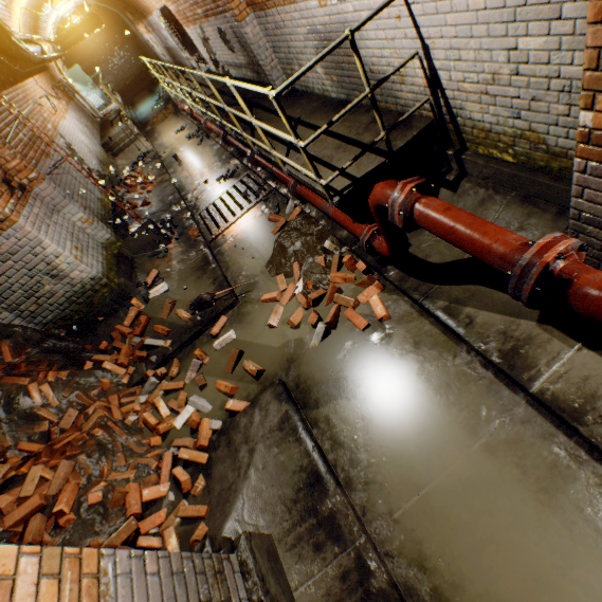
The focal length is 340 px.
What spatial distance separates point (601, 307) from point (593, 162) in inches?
33.7

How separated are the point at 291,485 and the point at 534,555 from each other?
5.94 ft

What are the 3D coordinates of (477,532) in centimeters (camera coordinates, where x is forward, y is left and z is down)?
(238, -123, 161)

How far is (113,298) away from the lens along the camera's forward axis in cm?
564

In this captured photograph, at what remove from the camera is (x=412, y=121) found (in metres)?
3.76

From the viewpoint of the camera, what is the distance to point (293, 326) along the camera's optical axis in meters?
4.22

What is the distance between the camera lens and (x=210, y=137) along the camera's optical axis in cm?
1024

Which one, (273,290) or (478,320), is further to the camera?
(273,290)

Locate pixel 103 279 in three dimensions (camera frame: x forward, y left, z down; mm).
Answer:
(5505, 3134, -349)

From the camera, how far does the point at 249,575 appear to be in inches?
95.3

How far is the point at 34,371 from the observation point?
4547 millimetres

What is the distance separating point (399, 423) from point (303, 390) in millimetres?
1097

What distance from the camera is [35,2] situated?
420 inches

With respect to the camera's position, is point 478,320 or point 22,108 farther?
point 22,108

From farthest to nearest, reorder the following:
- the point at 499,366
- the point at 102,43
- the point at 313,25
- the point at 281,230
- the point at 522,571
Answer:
the point at 102,43
the point at 281,230
the point at 313,25
the point at 499,366
the point at 522,571

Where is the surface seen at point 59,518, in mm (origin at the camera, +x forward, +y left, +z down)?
(3424, 2300, 2076)

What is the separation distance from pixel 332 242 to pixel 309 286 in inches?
30.9

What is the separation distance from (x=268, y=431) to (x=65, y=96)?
16.1 m

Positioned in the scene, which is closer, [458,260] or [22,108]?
[458,260]

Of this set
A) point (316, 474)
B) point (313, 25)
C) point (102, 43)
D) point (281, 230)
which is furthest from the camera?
point (102, 43)

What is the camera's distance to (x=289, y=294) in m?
4.56

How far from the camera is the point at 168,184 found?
30.3 feet

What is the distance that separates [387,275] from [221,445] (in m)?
2.58
